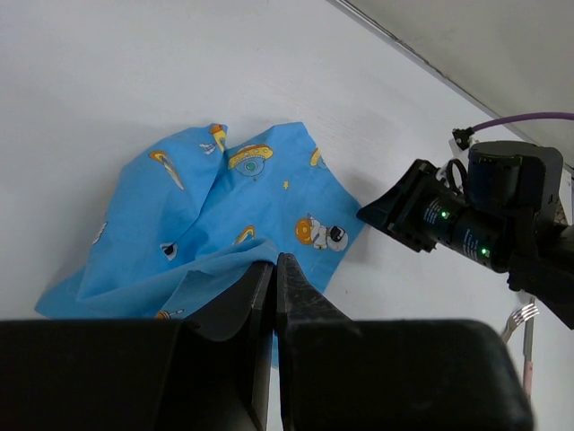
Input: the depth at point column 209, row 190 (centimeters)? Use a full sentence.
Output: In this image, the depth of point column 209, row 190 is roughly 38.6 centimeters.
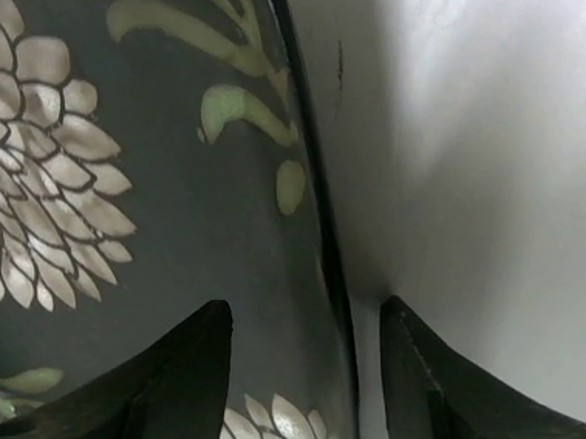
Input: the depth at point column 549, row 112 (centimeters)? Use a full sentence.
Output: In this image, the depth of point column 549, row 112 is roughly 11.1 centimeters.
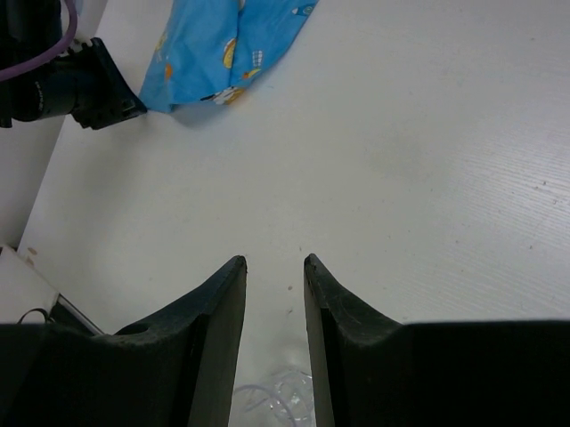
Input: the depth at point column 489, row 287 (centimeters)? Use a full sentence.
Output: In this image, the depth of point column 489, row 287 is roughly 31.7 centimeters.
